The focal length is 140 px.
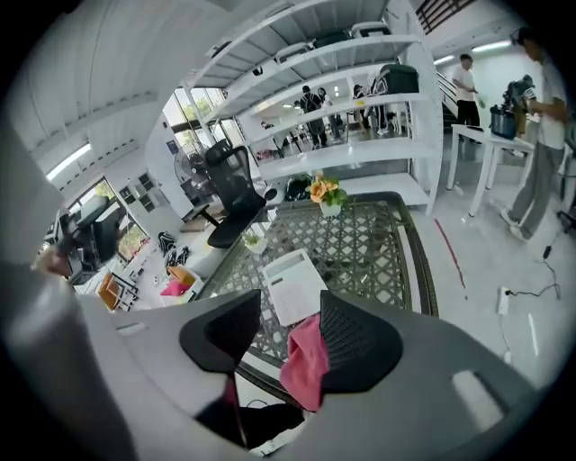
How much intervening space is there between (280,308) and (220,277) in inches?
10.85

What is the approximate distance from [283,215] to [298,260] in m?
0.314

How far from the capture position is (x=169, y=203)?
3032 millimetres

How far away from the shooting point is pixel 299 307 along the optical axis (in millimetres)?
251

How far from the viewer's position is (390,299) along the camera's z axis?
0.214 metres

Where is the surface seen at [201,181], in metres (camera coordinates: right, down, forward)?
(-2.221, -1.125, 2.990)

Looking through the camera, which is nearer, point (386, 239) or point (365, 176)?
point (386, 239)

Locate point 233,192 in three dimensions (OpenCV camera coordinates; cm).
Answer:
(-54.6, -33.2, 125.9)

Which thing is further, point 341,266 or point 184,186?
point 184,186

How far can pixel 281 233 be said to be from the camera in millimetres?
511

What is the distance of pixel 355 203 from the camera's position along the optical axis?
0.478m

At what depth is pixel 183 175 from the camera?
343.0 cm

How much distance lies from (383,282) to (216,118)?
1.854m

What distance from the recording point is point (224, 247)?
3.427ft

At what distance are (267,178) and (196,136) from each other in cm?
512.2

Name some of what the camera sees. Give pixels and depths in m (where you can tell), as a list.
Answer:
- calculator [293, 284]: 0.290 m
- cloth [306, 361]

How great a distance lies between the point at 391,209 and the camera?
0.384 m
